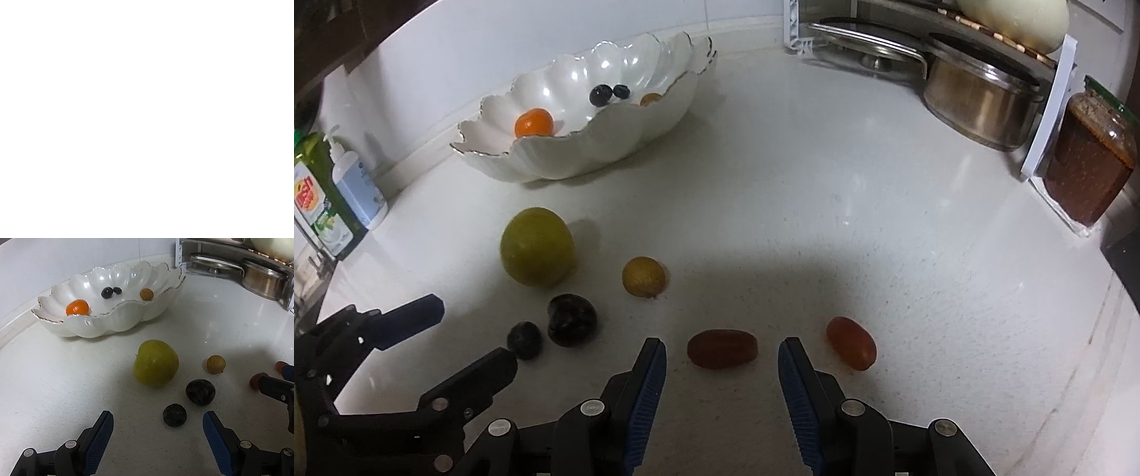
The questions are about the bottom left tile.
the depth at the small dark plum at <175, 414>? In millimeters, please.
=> Roughly 132 mm
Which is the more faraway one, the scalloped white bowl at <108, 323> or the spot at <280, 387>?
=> The scalloped white bowl at <108, 323>
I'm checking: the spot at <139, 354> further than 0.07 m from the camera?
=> Yes
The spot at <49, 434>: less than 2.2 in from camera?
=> No
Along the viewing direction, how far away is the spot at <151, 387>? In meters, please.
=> Roughly 0.170 m
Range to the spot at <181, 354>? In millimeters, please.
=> Roughly 201 mm
